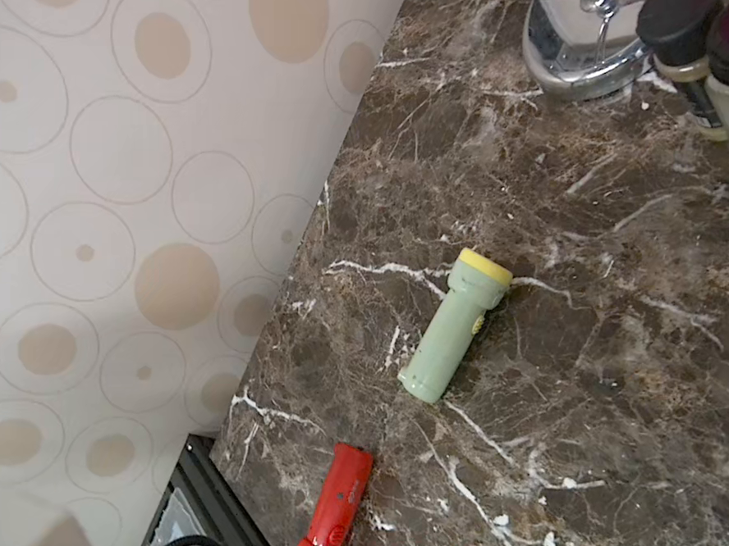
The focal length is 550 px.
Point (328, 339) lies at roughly 0.598m from the camera.
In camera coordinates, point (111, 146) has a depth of 0.607m.
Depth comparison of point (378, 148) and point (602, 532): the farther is point (378, 148).
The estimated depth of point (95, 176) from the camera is 0.603m.
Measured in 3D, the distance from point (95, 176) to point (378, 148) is 0.306m.
